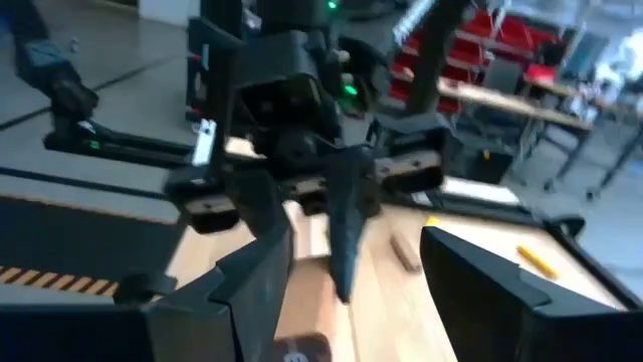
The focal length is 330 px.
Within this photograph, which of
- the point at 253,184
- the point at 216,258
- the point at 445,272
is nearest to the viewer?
the point at 445,272

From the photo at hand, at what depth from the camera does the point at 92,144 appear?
0.558 meters

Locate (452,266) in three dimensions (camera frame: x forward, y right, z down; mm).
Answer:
(84, 33, 22)

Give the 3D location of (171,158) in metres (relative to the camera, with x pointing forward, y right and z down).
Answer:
(0.581, -0.273, -0.045)

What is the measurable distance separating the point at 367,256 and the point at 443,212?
0.825 ft

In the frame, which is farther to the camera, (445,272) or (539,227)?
(539,227)

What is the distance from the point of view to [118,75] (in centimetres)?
320.2

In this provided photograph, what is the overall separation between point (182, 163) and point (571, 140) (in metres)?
4.138

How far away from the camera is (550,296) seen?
0.203 ft

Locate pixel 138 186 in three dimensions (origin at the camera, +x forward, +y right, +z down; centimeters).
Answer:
(185.3, -106.2, 1.8)

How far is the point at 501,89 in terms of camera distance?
3618 millimetres

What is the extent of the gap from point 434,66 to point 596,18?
174.80 inches

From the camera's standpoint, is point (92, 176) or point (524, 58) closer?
point (92, 176)

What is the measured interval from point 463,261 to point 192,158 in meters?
0.571

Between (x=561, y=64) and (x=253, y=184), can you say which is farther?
(x=561, y=64)

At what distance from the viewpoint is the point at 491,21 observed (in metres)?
3.682

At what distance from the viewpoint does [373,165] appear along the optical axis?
7.47 inches

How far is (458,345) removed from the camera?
0.082 m

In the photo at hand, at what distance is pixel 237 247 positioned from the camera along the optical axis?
0.451 m

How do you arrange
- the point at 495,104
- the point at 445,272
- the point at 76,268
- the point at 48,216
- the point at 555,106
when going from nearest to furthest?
the point at 445,272
the point at 76,268
the point at 48,216
the point at 495,104
the point at 555,106

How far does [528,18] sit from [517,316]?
4835 millimetres

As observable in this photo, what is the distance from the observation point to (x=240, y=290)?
0.065 metres

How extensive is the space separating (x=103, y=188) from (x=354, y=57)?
1.927 meters
